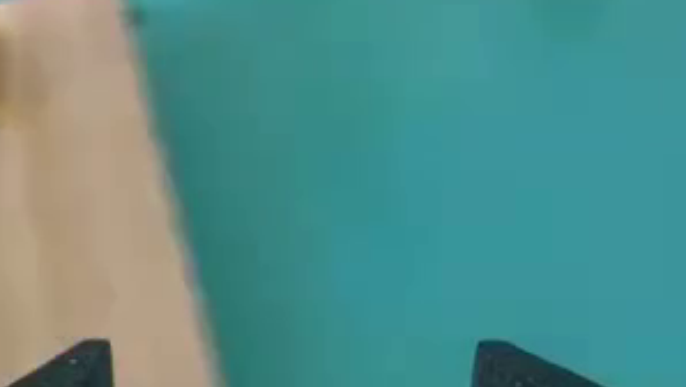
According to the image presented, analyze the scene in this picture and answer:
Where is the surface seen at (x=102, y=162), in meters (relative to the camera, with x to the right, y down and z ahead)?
(-0.124, -0.016, 0.371)

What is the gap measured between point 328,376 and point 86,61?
0.709 feet

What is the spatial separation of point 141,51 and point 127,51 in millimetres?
53

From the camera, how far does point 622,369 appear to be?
1.165ft

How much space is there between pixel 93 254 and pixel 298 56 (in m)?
0.178

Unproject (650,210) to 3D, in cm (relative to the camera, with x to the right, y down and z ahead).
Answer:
(14.9, 1.0, 39.4)

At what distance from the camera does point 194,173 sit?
16.26 inches

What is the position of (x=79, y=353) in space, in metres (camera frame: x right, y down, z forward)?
(-0.035, 0.021, 0.095)

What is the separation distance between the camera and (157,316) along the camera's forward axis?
330 millimetres

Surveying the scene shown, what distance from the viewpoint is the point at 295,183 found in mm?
408

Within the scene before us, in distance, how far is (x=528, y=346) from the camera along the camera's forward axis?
361mm

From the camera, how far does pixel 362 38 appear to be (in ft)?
1.490

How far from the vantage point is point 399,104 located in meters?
0.430

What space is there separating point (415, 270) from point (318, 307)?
0.052 metres

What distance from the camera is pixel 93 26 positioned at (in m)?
0.416

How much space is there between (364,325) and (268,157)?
11.1 centimetres

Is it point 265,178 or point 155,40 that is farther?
point 155,40

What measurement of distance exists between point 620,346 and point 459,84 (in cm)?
16.4

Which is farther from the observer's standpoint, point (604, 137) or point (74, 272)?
point (604, 137)

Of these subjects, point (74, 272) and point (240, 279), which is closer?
point (74, 272)

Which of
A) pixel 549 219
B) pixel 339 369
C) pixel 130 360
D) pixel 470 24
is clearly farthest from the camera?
pixel 470 24

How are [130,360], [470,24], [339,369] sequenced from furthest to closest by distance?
[470,24], [339,369], [130,360]

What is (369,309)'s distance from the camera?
0.372 metres
